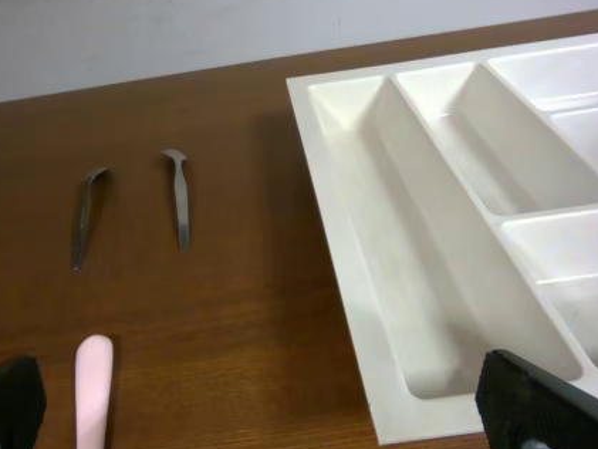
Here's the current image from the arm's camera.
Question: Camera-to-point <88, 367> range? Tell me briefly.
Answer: About 26.1 centimetres from the camera.

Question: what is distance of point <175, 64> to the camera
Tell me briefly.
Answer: About 56.9 centimetres.

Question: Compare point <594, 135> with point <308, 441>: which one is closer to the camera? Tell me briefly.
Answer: Point <308, 441> is closer to the camera.

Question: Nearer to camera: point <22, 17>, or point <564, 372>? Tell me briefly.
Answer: That would be point <564, 372>.

